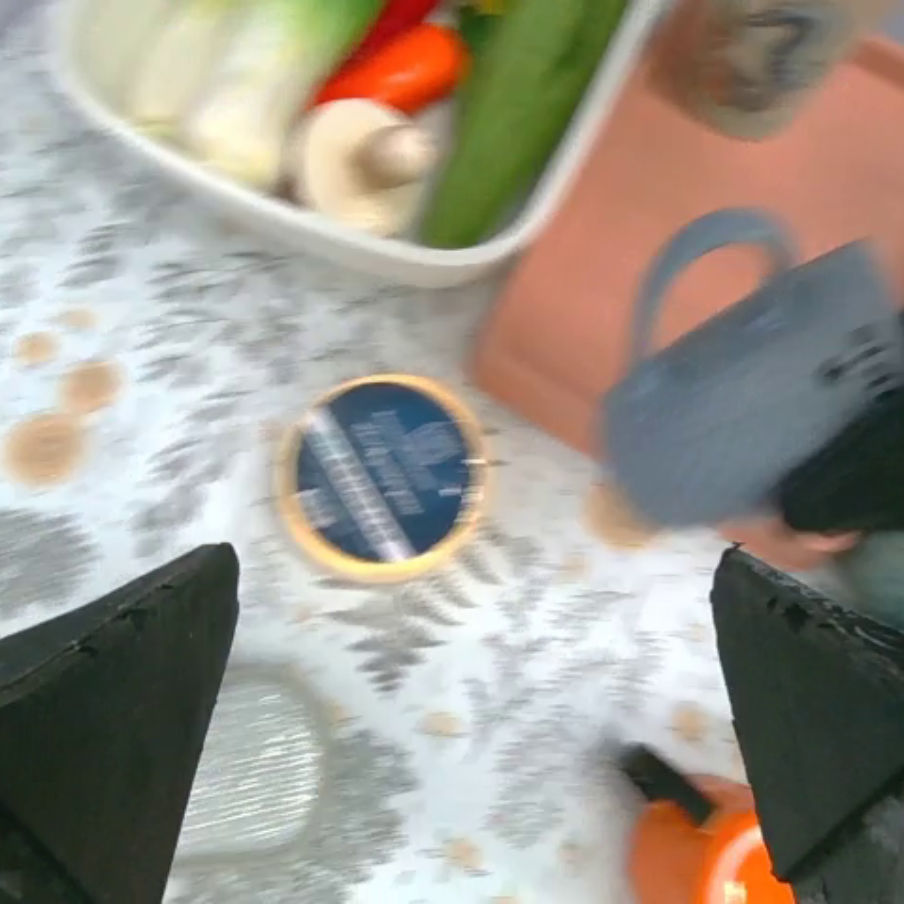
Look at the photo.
If you stood where the camera is, facing the same way, which way, right or left, would you turn your head to look straight at the orange mug at (695, 857)?
Right
Were the orange mug at (695, 857) moved across to the gripper's other side, would it appear left of the gripper in the image?
Yes
